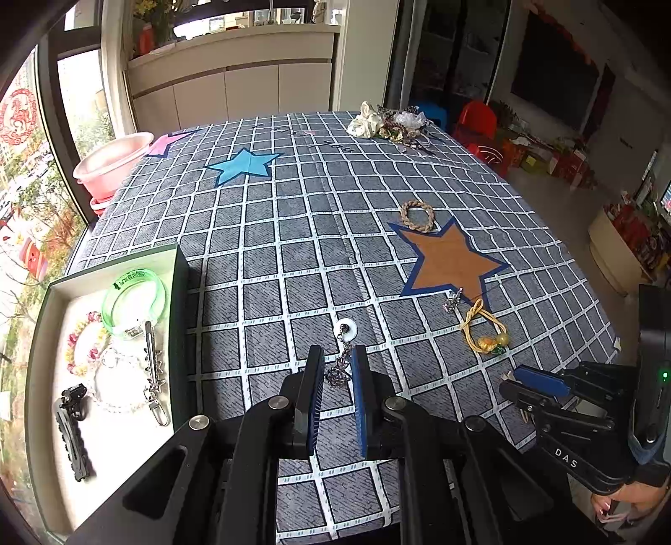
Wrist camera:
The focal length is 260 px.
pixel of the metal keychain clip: x=151, y=372
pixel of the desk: x=293, y=234
